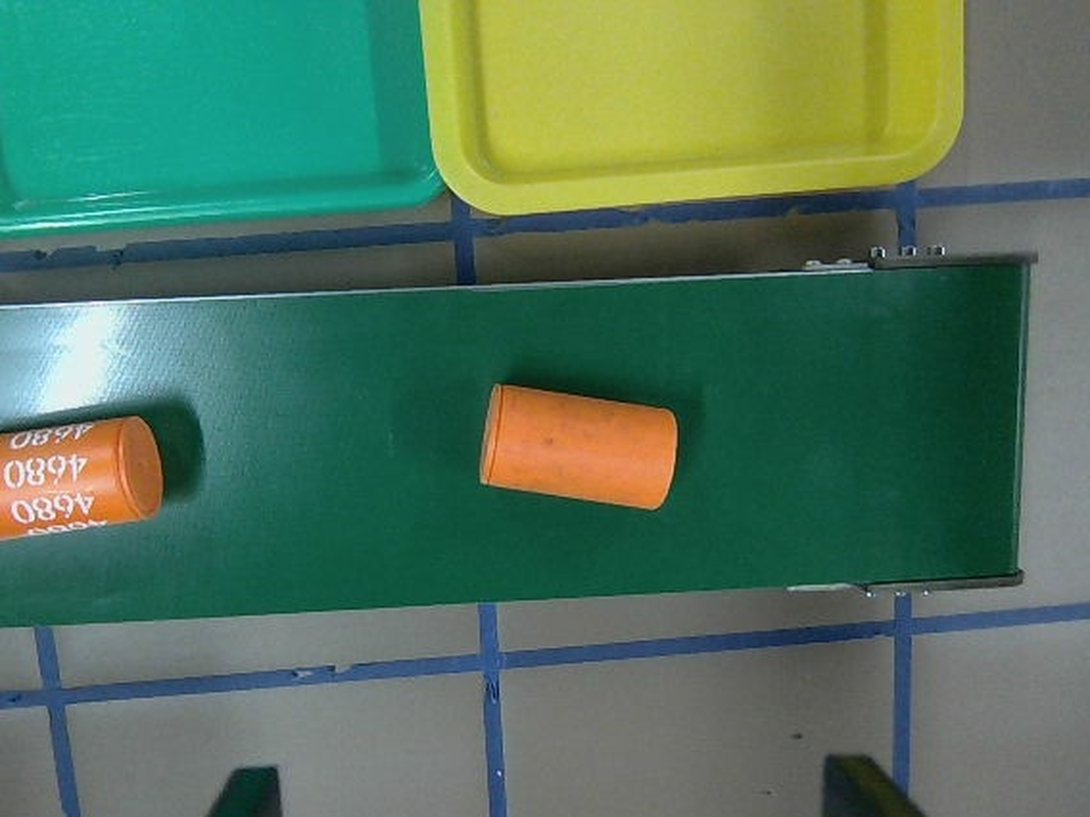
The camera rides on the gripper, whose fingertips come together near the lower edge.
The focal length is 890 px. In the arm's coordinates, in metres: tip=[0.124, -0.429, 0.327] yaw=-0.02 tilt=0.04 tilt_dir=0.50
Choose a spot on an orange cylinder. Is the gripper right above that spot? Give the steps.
Orange cylinder: at (85, 474)
Going straight down, the gripper lands at: (487, 532)
Gap right in the picture ~ -0.174 m
Gap up in the picture ~ 0.035 m
Picture right, in the arm's axes = (cos(yaw), sin(yaw)) = (cos(-0.02), sin(-0.02)) = (1.000, -0.020)
Picture up, in the arm's axes = (-sin(yaw), cos(yaw)) = (0.020, 1.000)
Move = gap right * picture right + gap up * picture up = -0.174 * (1.000, -0.020) + 0.035 * (0.020, 1.000) = (-0.173, 0.038) m
Goal = tip + move = (0.124, -0.429) + (-0.173, 0.038) = (-0.049, -0.391) m
Length of the move = sqrt((-0.173)**2 + 0.038**2) = 0.177 m
Lined up (within 0.02 m)? 0.177 >= 0.02, so no
